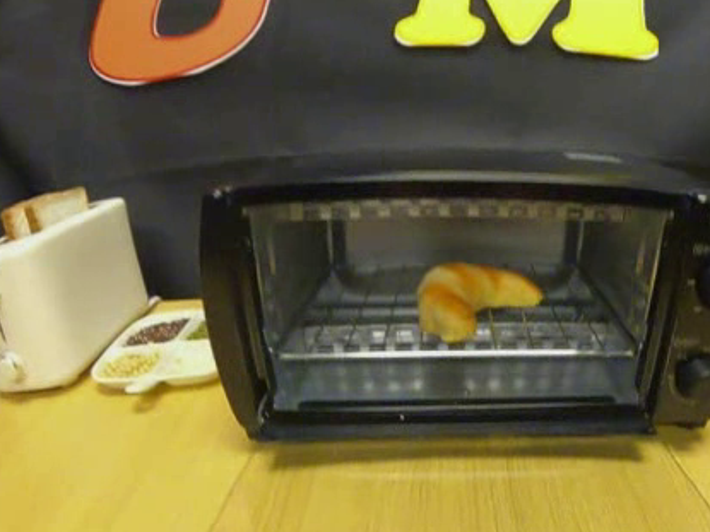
Query: How far does pixel (481,94) lie from the point of view of this shot?
Result: Around 698 mm.
Query: How far does pixel (141,209) lie from the point of view of this shot?
Result: Around 772 mm.
Query: How far does pixel (243,293) lie from the point of view of this shot?
Result: Around 337 mm.
Query: How far does pixel (349,24) lie from the point of view of this shot?
Result: Around 698 mm.
Query: How far does pixel (534,38) lie from the point of view of this shot?
Result: Around 672 mm.
